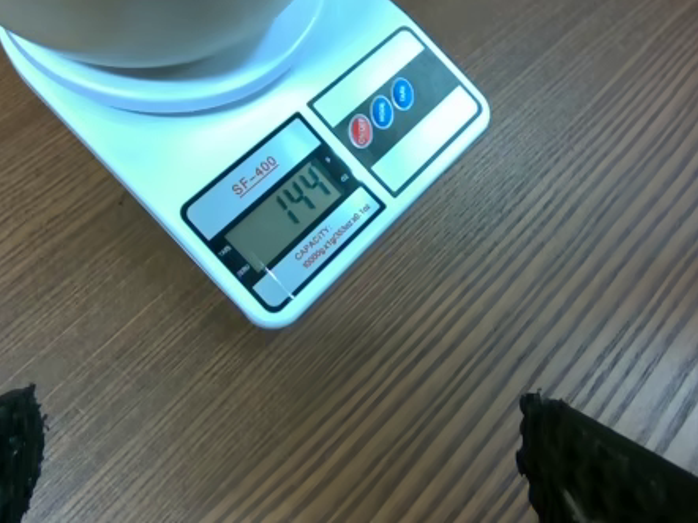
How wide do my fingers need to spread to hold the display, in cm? 1.9 centimetres.
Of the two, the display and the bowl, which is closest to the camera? The bowl.
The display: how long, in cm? 5.0 centimetres.
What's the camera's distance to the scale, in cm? 21.4 centimetres.
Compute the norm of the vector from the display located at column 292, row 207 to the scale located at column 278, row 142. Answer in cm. 2.8 centimetres.
